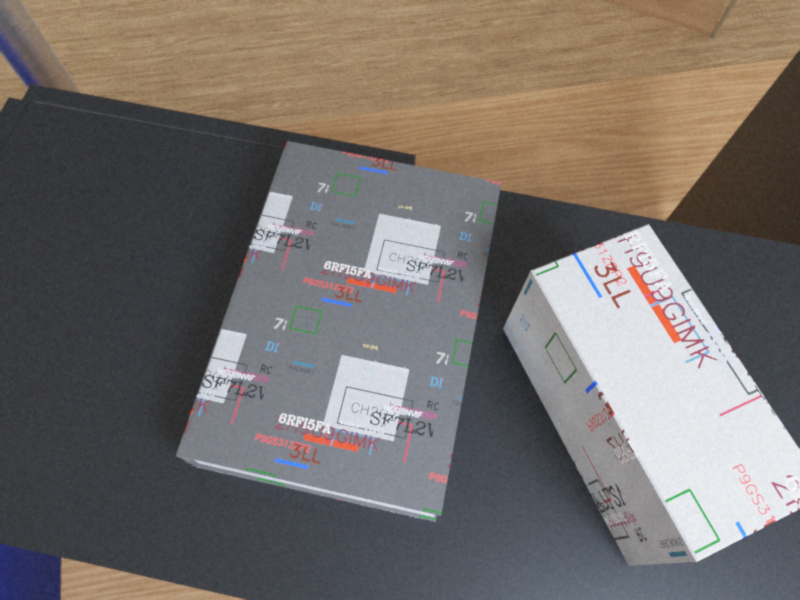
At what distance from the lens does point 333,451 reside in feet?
0.977

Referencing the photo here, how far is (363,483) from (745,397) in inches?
6.62

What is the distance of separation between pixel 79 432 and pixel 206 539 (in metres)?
0.088

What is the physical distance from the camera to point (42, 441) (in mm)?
327

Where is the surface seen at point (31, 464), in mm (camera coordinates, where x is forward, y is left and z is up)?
(323, 185, -83)

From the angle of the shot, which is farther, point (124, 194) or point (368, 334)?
point (124, 194)

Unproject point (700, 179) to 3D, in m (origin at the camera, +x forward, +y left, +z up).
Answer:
(0.727, -0.340, 0.136)

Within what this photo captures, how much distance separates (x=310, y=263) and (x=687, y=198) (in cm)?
57.6

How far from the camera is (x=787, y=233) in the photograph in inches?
18.11

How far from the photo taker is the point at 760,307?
367mm

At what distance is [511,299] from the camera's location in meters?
0.365

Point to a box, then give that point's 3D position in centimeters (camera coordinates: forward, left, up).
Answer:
[652,402], at (26.7, -10.5, -4.2)

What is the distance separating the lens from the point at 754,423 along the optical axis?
264 mm

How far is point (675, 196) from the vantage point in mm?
883

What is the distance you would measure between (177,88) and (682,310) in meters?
1.733

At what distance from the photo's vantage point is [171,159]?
0.398 meters

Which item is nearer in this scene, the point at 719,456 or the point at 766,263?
the point at 719,456

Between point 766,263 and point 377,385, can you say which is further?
point 766,263
